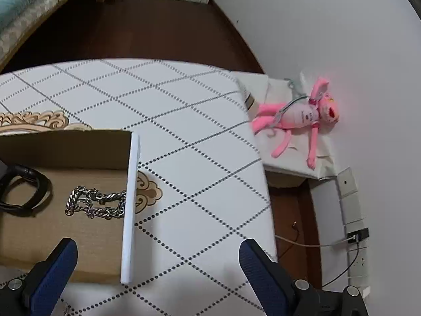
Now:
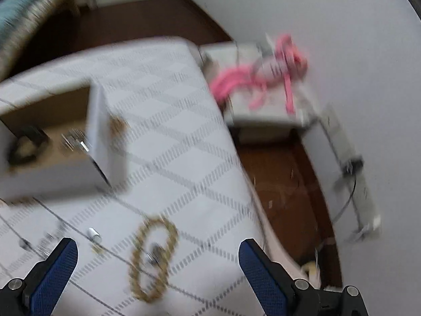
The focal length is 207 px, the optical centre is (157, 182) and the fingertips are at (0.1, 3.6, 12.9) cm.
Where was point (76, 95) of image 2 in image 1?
[101, 138]
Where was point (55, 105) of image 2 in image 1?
[68, 144]
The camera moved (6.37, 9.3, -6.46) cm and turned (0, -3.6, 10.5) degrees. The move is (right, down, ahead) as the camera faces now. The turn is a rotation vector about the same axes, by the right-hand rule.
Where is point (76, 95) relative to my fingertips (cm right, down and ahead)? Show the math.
In image 1: (101, 138)
Lens distortion: too large to triangulate
Estimated depth ≈ 25.4 cm
Right of the camera ≈ -11.3 cm
Down from the camera ≈ -12.1 cm
From the fingertips = (right, down, depth) − fingertips = (-11.3, -12.1, 25.4) − (0.1, 3.6, 12.9) = (-11.4, -15.7, 12.5) cm
Would closing now pinch that exact spot? no
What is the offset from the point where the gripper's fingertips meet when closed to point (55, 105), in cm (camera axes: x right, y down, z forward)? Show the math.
In image 1: (68, 144)
Lens distortion: too large to triangulate
Estimated depth ≈ 26.0 cm
Right of the camera ≈ -14.7 cm
Down from the camera ≈ -11.2 cm
From the fingertips = (right, down, depth) − fingertips = (-14.7, -11.2, 26.0) − (0.1, 3.6, 12.9) = (-14.8, -14.8, 13.1) cm
Would closing now pinch that exact spot? no
